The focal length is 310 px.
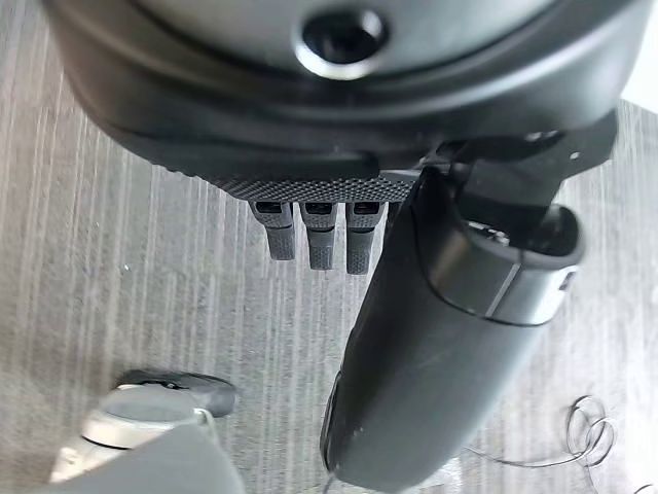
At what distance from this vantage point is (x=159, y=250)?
519mm

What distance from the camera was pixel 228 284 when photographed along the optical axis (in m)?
0.544

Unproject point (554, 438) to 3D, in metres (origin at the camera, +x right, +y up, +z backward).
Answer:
(0.537, -0.459, -0.794)

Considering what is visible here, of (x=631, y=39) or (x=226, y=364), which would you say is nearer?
(x=631, y=39)

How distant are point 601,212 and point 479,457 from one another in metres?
0.765

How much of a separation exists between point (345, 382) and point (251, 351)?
0.515m

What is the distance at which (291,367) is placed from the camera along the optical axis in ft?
1.855

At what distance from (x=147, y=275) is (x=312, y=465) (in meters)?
0.442

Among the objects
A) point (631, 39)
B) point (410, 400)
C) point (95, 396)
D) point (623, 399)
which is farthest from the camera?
point (623, 399)

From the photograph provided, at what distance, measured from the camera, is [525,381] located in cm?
76.2

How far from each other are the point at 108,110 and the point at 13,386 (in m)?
0.643

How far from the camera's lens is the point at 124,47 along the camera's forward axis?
0.042m

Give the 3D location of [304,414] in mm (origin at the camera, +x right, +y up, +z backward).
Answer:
(-73, -282, -567)

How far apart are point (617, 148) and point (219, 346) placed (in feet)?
4.074

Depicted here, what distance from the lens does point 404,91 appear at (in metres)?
0.045

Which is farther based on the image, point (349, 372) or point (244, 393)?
point (244, 393)

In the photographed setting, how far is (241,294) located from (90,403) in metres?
0.274

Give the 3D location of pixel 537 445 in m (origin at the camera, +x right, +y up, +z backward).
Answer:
(0.475, -0.458, -0.767)

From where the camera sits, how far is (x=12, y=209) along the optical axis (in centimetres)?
46.7

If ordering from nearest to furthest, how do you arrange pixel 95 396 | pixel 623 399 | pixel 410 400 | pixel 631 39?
1. pixel 631 39
2. pixel 410 400
3. pixel 95 396
4. pixel 623 399

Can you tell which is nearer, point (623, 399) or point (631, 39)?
point (631, 39)

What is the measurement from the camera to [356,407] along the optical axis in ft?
0.236

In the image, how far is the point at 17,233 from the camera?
467mm
